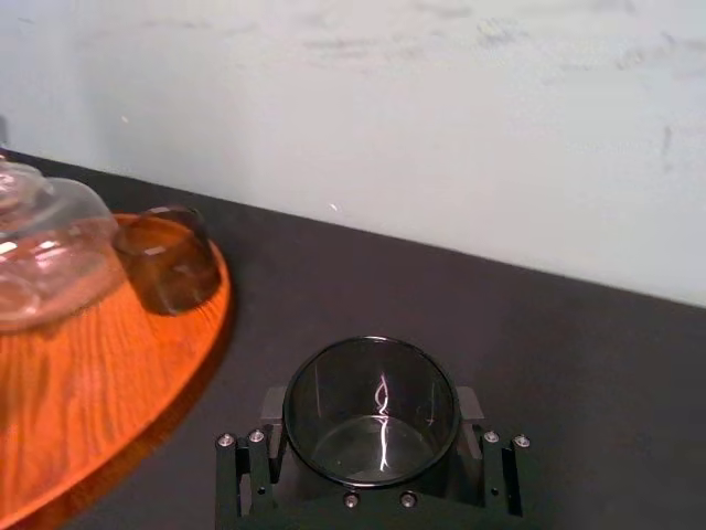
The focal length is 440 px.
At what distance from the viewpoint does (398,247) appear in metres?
0.387

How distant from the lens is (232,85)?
412 mm

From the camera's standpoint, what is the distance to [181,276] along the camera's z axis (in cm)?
31.6

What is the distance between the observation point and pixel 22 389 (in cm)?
28.2

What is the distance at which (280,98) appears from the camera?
0.392 metres

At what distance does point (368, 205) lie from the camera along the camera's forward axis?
409 mm

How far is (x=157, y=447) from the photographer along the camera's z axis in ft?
0.788

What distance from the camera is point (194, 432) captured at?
248 mm

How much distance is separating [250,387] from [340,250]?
159mm

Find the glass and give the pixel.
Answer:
[371,415]

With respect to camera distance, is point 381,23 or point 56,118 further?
point 56,118

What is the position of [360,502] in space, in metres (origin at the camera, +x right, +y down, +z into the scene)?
(0.001, 0.065, 0.122)

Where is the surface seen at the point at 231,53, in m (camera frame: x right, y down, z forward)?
(-0.113, -0.199, 0.392)

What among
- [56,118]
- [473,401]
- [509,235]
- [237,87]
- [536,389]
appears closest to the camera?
[473,401]

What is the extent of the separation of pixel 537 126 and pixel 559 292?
0.398 ft

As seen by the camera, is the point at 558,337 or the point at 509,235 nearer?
the point at 558,337

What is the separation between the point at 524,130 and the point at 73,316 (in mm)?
369

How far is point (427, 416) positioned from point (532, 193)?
8.43 inches
